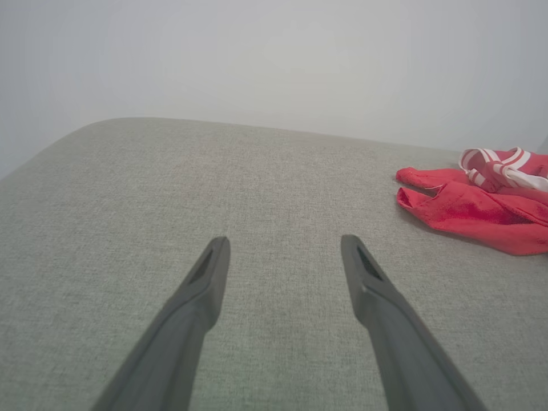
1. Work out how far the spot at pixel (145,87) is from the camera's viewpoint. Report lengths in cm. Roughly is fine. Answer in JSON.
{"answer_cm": 62}
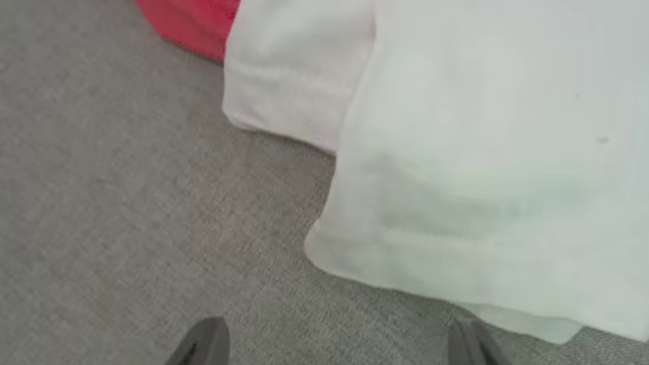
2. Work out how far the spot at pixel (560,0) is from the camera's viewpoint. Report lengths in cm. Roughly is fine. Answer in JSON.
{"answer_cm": 15}
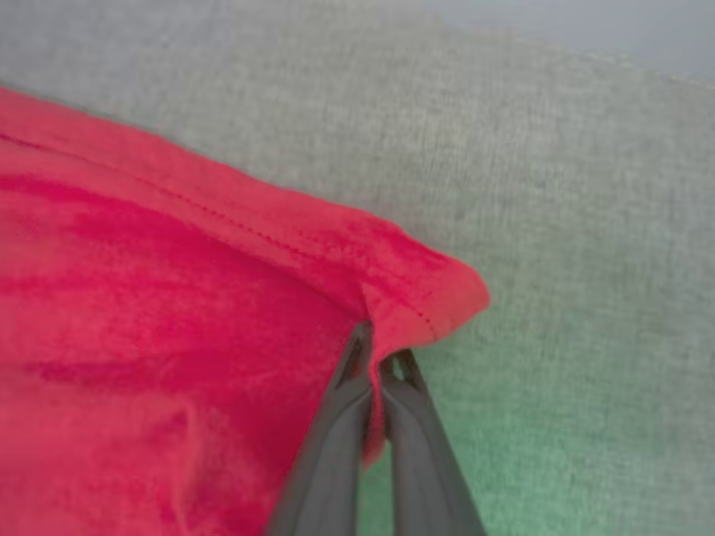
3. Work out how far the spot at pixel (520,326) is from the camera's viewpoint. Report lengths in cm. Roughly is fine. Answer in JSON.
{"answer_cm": 11}
